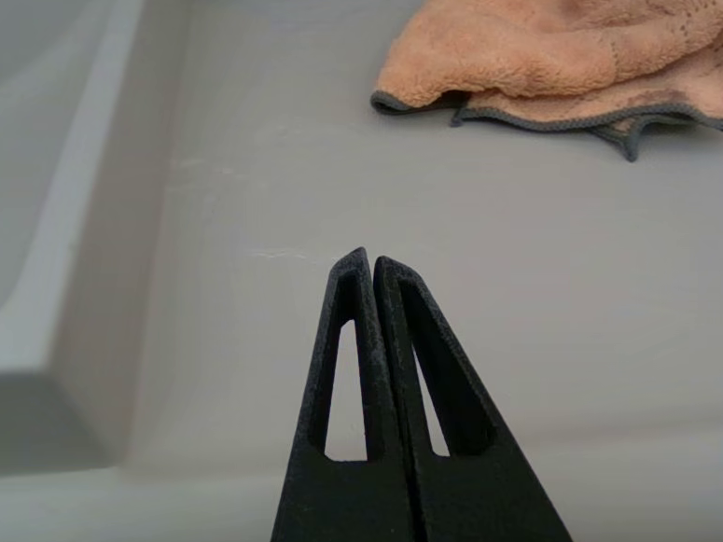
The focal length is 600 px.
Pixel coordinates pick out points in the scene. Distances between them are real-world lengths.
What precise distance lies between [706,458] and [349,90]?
230 mm

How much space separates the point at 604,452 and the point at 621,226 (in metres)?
0.108

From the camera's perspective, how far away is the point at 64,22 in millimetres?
360

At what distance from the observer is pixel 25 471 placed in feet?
0.626

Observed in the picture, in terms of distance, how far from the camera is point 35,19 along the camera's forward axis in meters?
0.357

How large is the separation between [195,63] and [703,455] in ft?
1.003

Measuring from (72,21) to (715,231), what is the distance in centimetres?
36.5

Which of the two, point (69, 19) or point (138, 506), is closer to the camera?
point (138, 506)

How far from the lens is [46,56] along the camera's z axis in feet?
1.207

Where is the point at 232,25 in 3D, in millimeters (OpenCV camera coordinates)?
(-78, -147, 363)

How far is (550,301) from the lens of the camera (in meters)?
0.235

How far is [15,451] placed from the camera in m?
0.184

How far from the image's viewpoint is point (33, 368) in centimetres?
15.9

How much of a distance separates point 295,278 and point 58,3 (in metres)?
0.252

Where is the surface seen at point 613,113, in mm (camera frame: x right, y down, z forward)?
(117, -73, 287)

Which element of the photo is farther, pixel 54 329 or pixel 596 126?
pixel 596 126

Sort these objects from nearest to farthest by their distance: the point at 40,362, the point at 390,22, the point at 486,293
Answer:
the point at 40,362 < the point at 486,293 < the point at 390,22

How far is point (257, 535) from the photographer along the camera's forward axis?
0.175m

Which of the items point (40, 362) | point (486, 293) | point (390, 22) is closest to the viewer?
point (40, 362)

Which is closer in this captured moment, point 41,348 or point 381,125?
point 41,348

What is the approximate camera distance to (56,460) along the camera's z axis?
0.620 ft

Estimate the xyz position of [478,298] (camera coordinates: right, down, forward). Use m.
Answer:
(0.045, 0.011, 0.235)

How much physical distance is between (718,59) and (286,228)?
0.215 meters
